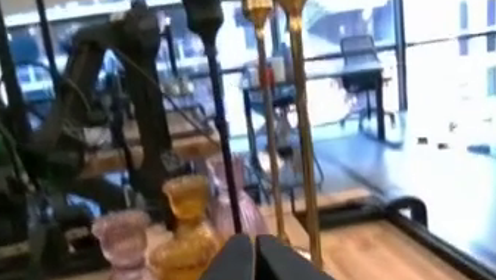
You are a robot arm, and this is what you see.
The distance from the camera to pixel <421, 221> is 33.3 in.
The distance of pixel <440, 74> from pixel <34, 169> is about 200.9 in.
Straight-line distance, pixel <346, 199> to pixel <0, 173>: 25.8 in.
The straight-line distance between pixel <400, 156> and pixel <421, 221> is 146.0 in.
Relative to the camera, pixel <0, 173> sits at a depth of 19.4 in.
